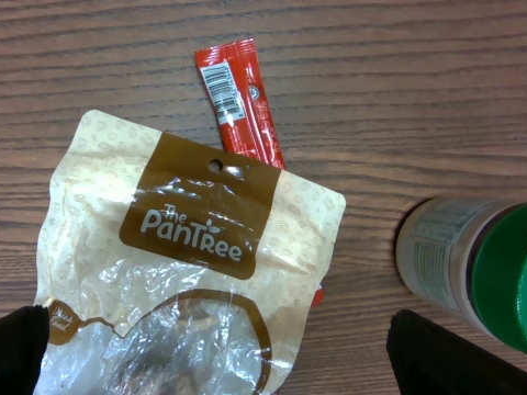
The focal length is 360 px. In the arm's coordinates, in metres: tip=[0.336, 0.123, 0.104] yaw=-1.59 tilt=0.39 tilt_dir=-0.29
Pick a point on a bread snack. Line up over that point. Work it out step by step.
Bread snack: at (190, 232)
Spot straight below the gripper: (202, 258)
Offset right in the picture: about -0.006 m
Offset up in the picture: about 0.013 m
Picture right, in the arm's axes = (cos(yaw), sin(yaw)) = (cos(-1.59), sin(-1.59)) = (-0.019, -1.000)
Picture up, in the arm's axes = (-sin(yaw), cos(yaw)) = (1.000, -0.019)
Move = offset right * picture right + offset up * picture up = -0.006 * (-0.019, -1.000) + 0.013 * (1.000, -0.019) = (0.013, 0.006) m
New position = tip + move = (0.336, 0.123) + (0.013, 0.006) = (0.349, 0.129) m
Length of the move = sqrt(0.013^2 + 0.006^2) = 0.014 m
Lined up before moving (within 0.02 m)? 0.014 < 0.02, so yes
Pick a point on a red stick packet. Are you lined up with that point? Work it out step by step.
Red stick packet: at (226, 61)
Spot straight below the gripper: (202, 258)
Offset right in the picture: about 0.014 m
Offset up in the picture: about 0.103 m
Picture right, in the arm's axes = (cos(yaw), sin(yaw)) = (cos(-1.59), sin(-1.59)) = (-0.019, -1.000)
Picture up, in the arm's axes = (-sin(yaw), cos(yaw)) = (1.000, -0.019)
Move = offset right * picture right + offset up * picture up = 0.014 * (-0.019, -1.000) + 0.103 * (1.000, -0.019) = (0.103, -0.016) m
New position = tip + move = (0.336, 0.123) + (0.103, -0.016) = (0.439, 0.107) m
Length of the move = sqrt(0.103^2 + (-0.016)^2) = 0.104 m
Lined up (within 0.02 m)? 0.104 >= 0.02, so no
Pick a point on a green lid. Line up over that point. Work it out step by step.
Green lid: at (524, 259)
Spot straight below the gripper: (202, 258)
Offset right in the picture: about 0.118 m
Offset up in the picture: about 0.010 m
Picture right, in the arm's axes = (cos(yaw), sin(yaw)) = (cos(-1.59), sin(-1.59)) = (-0.019, -1.000)
Picture up, in the arm's axes = (-sin(yaw), cos(yaw)) = (1.000, -0.019)
Move = offset right * picture right + offset up * picture up = 0.118 * (-0.019, -1.000) + 0.010 * (1.000, -0.019) = (0.008, -0.118) m
New position = tip + move = (0.336, 0.123) + (0.008, -0.118) = (0.344, 0.005) m
Length of the move = sqrt(0.008^2 + (-0.118)^2) = 0.118 m
Lined up before moving (within 0.02 m)? 0.118 >= 0.02, so no
